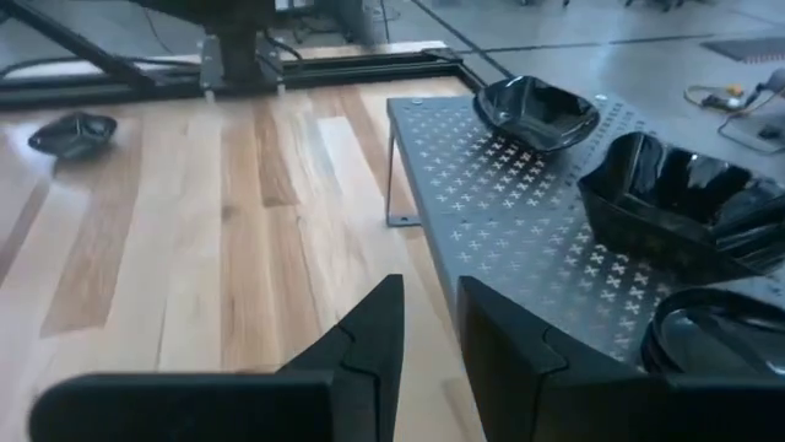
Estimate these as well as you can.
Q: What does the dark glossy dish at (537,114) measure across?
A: 8.1cm.
